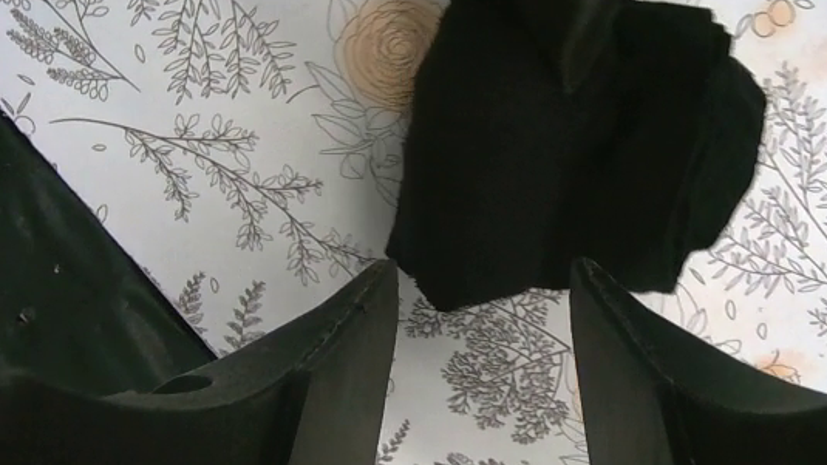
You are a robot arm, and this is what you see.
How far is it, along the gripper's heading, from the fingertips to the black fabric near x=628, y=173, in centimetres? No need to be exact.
Approximately 4 centimetres
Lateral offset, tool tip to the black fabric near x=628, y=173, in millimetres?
Right: 43 millimetres
